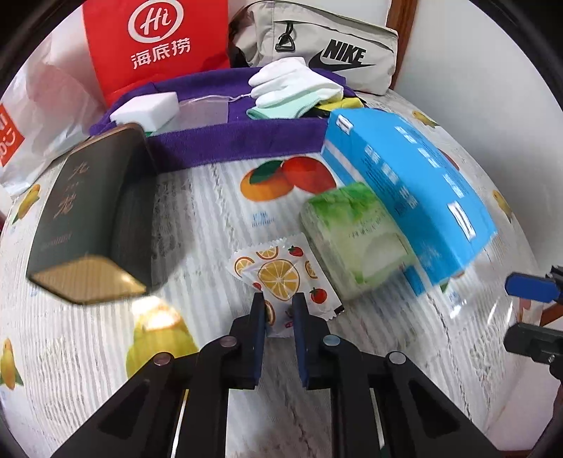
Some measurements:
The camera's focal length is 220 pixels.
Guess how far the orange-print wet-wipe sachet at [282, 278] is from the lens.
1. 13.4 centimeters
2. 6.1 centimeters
1
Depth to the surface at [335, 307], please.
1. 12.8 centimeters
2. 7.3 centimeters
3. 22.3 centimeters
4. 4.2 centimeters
1
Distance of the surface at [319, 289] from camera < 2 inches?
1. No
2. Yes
1
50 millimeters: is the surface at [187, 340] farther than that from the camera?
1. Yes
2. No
1
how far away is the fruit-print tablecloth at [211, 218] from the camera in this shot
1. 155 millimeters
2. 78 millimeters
1
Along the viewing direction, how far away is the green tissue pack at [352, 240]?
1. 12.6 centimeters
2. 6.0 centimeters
1
